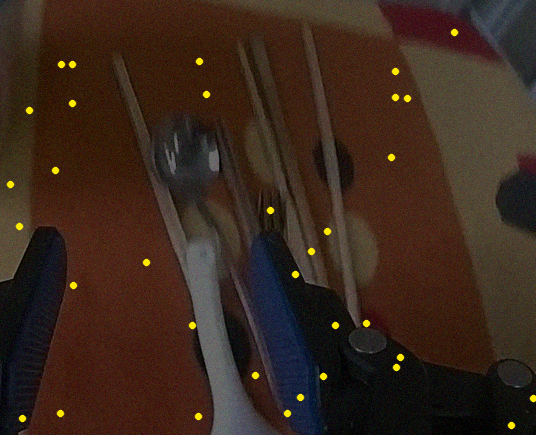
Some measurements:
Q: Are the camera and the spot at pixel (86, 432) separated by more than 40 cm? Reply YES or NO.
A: NO
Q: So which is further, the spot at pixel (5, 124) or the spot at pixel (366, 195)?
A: spot at pixel (366, 195)
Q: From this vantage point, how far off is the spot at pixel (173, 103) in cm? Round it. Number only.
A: 28
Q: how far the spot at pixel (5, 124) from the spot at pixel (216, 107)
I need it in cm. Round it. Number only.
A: 12
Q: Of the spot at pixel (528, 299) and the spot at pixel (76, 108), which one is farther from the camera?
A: spot at pixel (528, 299)
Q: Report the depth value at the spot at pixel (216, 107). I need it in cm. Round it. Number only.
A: 29
